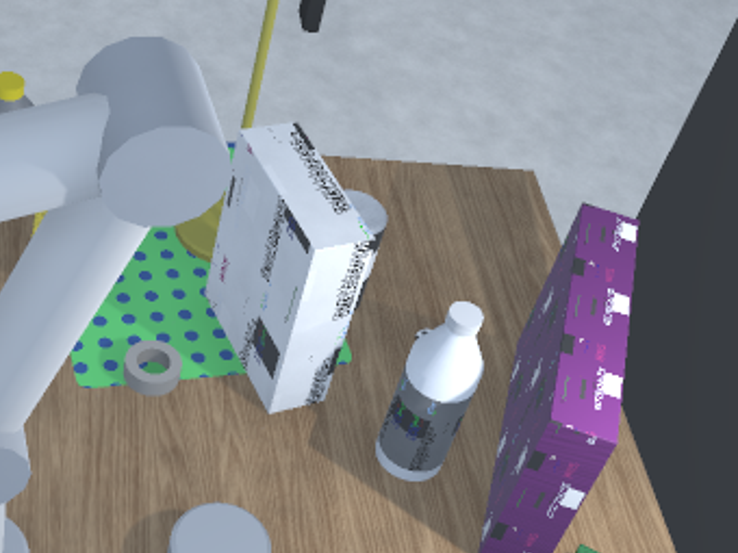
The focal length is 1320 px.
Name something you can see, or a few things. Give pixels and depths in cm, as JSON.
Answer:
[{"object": "box", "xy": [287, 265], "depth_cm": 114.5}]

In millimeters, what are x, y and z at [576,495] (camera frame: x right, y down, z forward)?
(171, 181, 1093)

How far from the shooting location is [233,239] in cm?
124.1

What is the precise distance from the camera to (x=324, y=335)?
1.19m

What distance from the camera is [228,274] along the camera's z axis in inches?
49.82

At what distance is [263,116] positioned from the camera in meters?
2.58

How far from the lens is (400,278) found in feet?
4.65

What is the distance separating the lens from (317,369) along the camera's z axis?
122.5cm

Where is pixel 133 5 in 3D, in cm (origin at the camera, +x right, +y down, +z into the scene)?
(-49.4, -56.8, 274.8)

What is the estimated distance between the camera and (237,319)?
1.27 metres

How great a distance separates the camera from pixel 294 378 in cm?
121.7
